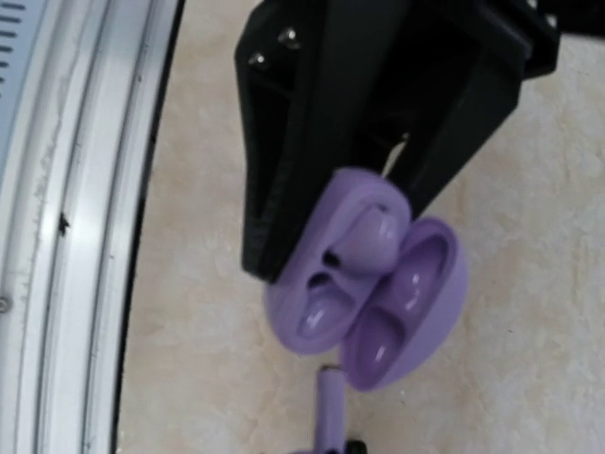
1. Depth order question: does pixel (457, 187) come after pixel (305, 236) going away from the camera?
Yes
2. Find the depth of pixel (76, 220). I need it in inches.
11.2
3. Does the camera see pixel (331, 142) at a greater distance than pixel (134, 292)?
No
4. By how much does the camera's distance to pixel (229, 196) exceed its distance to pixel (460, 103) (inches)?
7.7
